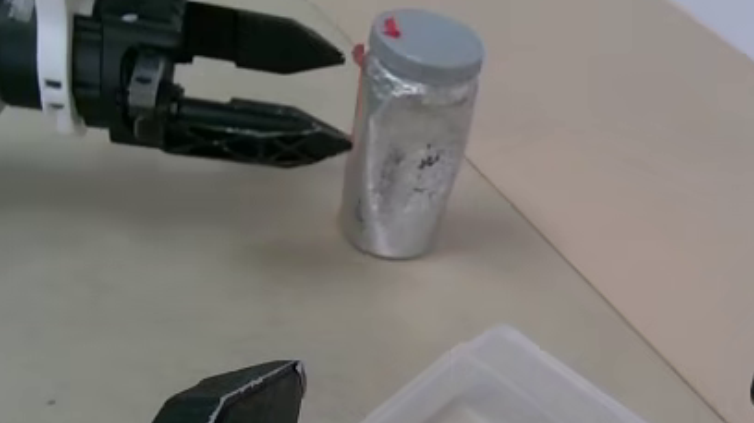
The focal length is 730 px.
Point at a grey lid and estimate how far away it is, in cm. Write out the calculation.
Location: (424, 47)
Endpoints: (372, 31), (481, 62)
Size in pixels = √((481 - 372)² + (62 - 31)²) = 113 px
Actual size ≈ 4.7 cm
Depth = focal length × actual size / size in pixels = 730 × 4.7 / 113 = 30.4 cm
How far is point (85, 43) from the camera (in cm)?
28.0
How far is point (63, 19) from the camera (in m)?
0.272
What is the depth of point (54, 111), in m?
0.291
